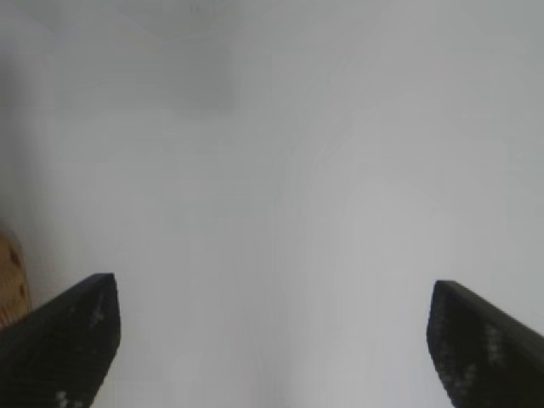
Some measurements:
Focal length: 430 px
Estimate how far from the lens pixel (233, 31) is. Answer: approximately 0.271 m
Estimate how far from the lens pixel (199, 320) is. Answer: approximately 0.302 m
Estimate how far from the lens pixel (78, 156) is. Answer: approximately 0.276 m
Estimate how far from the lens pixel (61, 342) is. Answer: approximately 0.091 m
